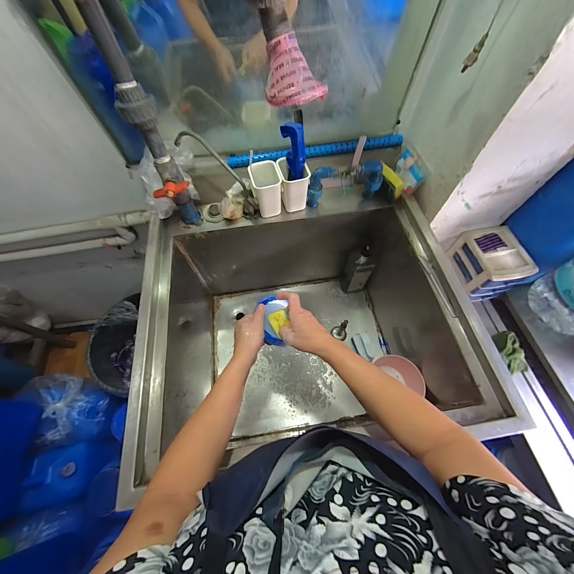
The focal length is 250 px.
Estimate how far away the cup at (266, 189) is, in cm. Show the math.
Opposite edges: (261, 161), (272, 217)
True size ~ 14.8 cm
Apparent size = sqrt((272 - 261)**2 + (217 - 161)**2) = 57 px
Distance = focal length * true size / apparent size = 250 * 14.8 / 57 = 64.9 cm
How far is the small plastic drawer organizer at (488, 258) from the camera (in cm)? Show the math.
Opposite edges: (460, 279), (524, 247)
True size ~ 21.2 cm
Apparent size = sqrt((524 - 460)**2 + (279 - 247)**2) = 72 px
Distance = focal length * true size / apparent size = 250 * 21.2 / 72 = 73.6 cm
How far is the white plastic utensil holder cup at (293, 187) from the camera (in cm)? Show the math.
Opposite edges: (285, 157), (294, 212)
True size ~ 14.7 cm
Apparent size = sqrt((294 - 285)**2 + (212 - 157)**2) = 56 px
Distance = focal length * true size / apparent size = 250 * 14.7 / 56 = 65.6 cm
